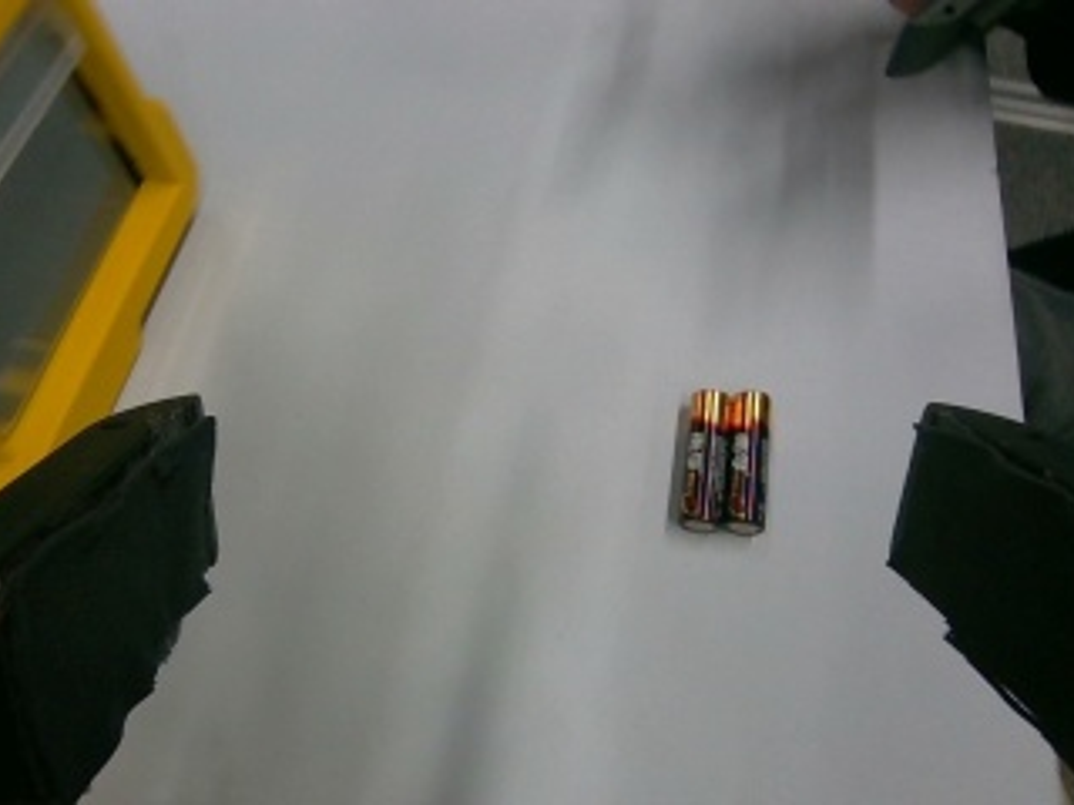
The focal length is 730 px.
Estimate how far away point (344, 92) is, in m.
0.34
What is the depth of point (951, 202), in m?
0.31
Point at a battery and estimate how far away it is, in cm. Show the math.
Position in the image: (746, 410)
Endpoints: (741, 534), (750, 390)
Apparent span = √((750 - 741)² + (534 - 390)²) = 144 px
Actual span ≈ 5.1 cm
Depth = focal length · actual span / apparent span = 730 · 5.1 / 144 = 25.9 cm
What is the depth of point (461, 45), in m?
0.35
